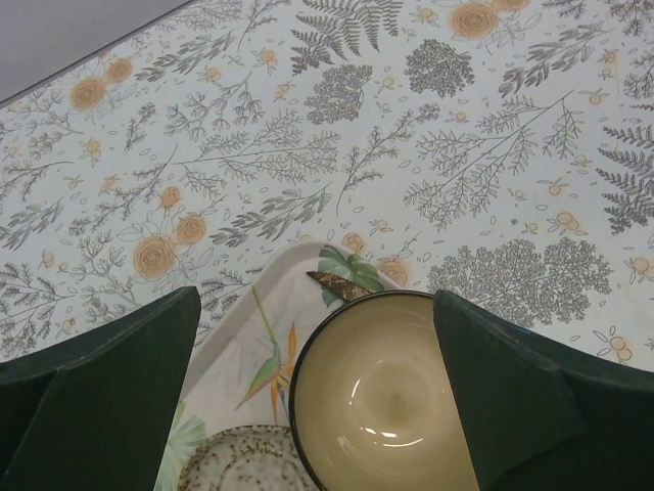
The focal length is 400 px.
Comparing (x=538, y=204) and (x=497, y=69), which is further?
(x=497, y=69)

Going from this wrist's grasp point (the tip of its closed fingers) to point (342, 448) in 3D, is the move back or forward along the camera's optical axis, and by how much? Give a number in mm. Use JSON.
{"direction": "forward", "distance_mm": 94}

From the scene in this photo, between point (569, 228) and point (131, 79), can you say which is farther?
point (131, 79)

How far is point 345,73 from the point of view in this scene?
370mm

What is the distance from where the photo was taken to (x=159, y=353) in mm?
114

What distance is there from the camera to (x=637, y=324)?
28.0cm

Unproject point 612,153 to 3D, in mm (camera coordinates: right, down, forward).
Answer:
(232, -75, 313)

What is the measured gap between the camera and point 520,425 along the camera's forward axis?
0.282ft

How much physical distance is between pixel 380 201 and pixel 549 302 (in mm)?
148

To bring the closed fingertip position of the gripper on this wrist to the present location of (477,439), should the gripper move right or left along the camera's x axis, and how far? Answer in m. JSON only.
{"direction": "right", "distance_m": 0.045}

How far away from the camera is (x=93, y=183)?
15.10 inches

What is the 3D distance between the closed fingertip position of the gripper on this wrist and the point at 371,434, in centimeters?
16.1

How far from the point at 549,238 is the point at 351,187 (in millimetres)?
160

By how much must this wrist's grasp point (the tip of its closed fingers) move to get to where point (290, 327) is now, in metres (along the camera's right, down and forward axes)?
(-0.021, 0.043, 0.163)

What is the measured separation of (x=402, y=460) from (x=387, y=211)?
18.3 centimetres

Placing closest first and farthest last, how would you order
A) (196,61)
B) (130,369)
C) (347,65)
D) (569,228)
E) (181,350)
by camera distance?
(130,369)
(181,350)
(569,228)
(347,65)
(196,61)

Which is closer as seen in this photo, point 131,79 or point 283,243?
point 283,243

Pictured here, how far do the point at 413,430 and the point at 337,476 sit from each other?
0.224 ft

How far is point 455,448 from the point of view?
0.821 feet

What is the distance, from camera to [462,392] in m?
0.12

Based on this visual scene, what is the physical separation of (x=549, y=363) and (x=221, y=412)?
27.4 centimetres

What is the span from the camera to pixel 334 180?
0.34 m

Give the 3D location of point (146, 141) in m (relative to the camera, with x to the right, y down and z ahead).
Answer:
(-0.167, -0.104, 0.386)

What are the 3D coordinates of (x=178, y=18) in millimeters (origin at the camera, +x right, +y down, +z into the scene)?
(-150, -244, 421)

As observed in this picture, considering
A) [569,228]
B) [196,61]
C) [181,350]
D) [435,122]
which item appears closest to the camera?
[181,350]

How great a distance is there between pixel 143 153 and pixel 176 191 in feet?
0.19

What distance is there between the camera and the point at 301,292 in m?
0.32
